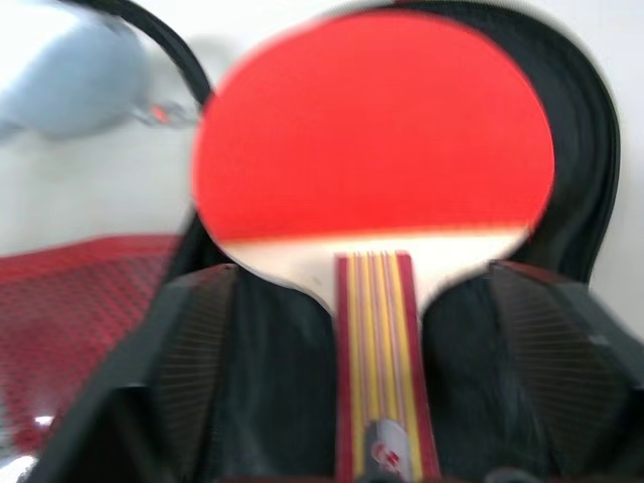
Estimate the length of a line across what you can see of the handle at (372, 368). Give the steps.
Real size ≈ 2.5 cm
Endpoints: (338, 368), (421, 368)
Apparent size = 421 - 338 = 83 px
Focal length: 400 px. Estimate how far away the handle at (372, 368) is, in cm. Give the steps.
Distance = focal length * real size / apparent size = 400 * 2.5 / 83 = 12.0 cm
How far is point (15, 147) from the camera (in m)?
0.272
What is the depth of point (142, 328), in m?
0.066
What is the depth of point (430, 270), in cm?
14.1
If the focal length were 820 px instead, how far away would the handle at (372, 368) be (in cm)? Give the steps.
Distance = focal length * real size / apparent size = 820 * 2.5 / 83 = 24.7 cm
